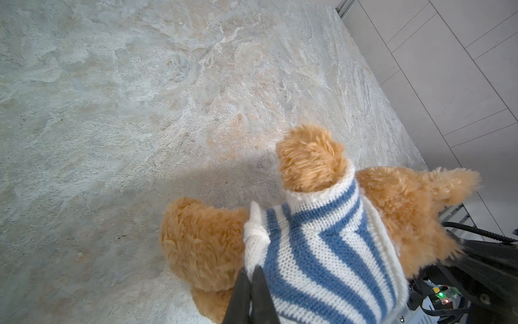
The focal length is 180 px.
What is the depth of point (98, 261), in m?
0.200
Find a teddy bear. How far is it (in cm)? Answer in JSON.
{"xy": [209, 238], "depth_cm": 12.8}
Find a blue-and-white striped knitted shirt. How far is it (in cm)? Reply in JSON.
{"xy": [319, 243], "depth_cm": 10.3}
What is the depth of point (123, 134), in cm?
25.3
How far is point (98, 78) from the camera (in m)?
0.266
